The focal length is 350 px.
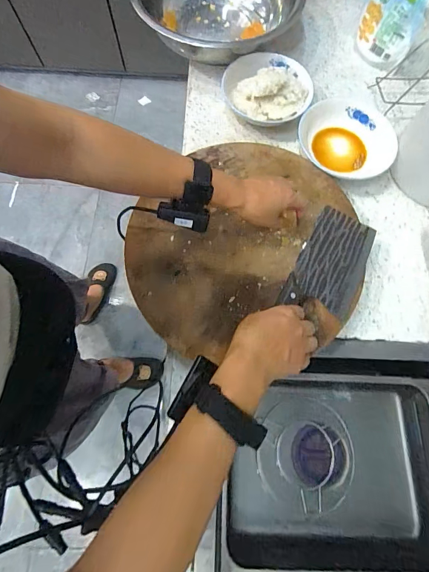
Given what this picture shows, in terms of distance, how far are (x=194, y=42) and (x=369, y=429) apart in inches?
29.30

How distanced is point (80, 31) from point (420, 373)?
1622 millimetres

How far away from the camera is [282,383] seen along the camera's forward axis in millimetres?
672

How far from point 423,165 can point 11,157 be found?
0.630 metres

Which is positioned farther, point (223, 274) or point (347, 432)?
point (347, 432)

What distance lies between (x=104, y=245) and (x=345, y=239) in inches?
42.74

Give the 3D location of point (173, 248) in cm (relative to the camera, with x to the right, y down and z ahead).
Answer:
(-6.4, -6.7, 53.4)

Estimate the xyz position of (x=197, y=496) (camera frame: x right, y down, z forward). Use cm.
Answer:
(-1.4, 16.2, 33.1)

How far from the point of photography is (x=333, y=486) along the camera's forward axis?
62.8 centimetres

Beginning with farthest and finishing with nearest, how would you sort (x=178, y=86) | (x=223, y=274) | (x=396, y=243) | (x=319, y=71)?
1. (x=178, y=86)
2. (x=319, y=71)
3. (x=396, y=243)
4. (x=223, y=274)

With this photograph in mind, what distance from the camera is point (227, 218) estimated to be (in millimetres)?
550

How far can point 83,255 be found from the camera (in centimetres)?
137.4

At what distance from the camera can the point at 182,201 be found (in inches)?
16.82

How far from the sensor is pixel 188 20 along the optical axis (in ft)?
2.239

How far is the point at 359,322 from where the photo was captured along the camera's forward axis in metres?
0.575

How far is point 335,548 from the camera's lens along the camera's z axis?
61.0cm

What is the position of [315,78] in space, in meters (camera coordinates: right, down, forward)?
(0.224, -0.462, 0.674)

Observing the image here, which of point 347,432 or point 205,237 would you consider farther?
point 347,432

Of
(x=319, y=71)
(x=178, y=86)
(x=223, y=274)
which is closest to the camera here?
(x=223, y=274)

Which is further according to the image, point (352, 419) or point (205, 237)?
point (352, 419)

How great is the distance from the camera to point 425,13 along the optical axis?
0.563 meters

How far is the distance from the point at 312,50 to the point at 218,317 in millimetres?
643

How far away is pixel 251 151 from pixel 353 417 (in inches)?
19.21
